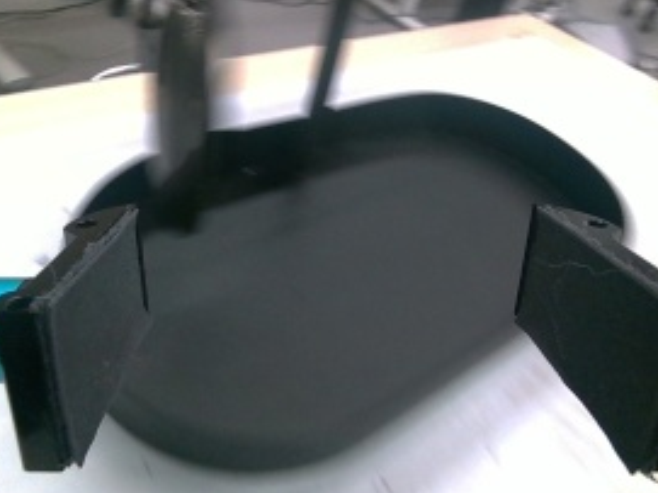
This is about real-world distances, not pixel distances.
- What distance separates pixel [484, 314] from pixel [435, 180]?
- 9.9 cm
- What distance separates pixel [494, 421] from pixel [273, 348]?
- 9.3 cm
- What distance separates pixel [229, 474] from pixel [110, 268]?
- 11.7 cm
- Need the closer of pixel [110, 268] and pixel [229, 474] to the camera.
- Pixel [110, 268]
- i need the depth for pixel [273, 348]
- 21.4 cm
- Can you see whether pixel [435, 180] or pixel [535, 329] is farther from the camera?
- Pixel [435, 180]
- Depth reading at pixel [484, 314]?
- 25.5 cm
